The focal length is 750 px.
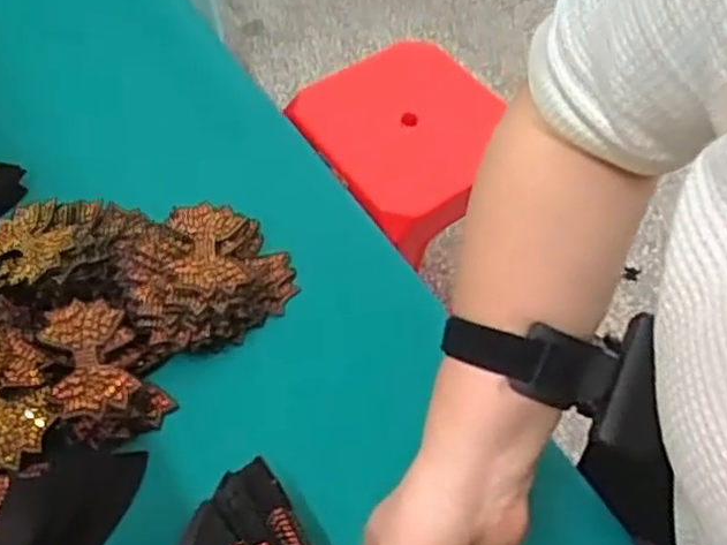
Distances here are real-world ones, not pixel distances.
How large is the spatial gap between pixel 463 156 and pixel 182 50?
1.448ft

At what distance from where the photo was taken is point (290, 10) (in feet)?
5.46

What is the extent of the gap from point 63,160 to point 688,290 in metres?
0.64

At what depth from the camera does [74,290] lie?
1.707 ft

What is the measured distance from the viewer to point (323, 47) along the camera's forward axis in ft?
5.46

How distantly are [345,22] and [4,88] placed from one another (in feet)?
3.70

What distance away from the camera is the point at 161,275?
1.727 feet

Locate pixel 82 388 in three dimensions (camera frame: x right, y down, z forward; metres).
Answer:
(-0.187, 0.076, 0.489)

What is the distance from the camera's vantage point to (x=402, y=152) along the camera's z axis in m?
1.02

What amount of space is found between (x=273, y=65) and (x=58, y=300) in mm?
1173

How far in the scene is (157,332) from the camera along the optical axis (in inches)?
20.38

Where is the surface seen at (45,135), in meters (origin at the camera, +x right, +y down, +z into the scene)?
(-0.329, -0.141, 0.724)

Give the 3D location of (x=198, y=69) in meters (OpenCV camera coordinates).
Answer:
(-0.170, -0.210, 0.738)

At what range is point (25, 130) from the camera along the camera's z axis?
2.372 ft

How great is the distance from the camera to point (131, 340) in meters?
0.52

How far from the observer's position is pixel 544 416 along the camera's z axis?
39.9 centimetres

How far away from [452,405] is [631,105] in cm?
17.5
